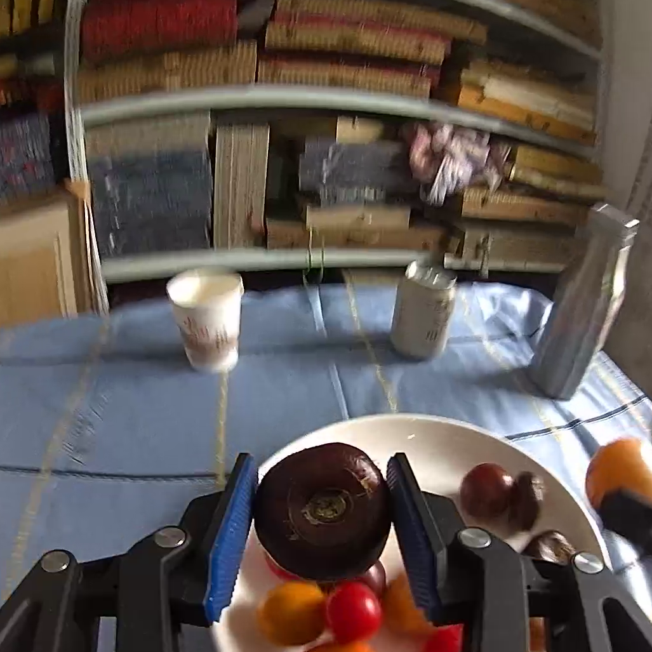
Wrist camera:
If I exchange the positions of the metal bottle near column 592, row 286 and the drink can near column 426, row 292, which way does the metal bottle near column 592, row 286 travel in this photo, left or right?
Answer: Left
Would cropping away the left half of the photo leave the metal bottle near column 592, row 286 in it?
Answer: Yes
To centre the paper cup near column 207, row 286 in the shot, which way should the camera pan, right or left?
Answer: Left
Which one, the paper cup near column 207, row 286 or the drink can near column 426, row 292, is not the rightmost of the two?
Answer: The paper cup
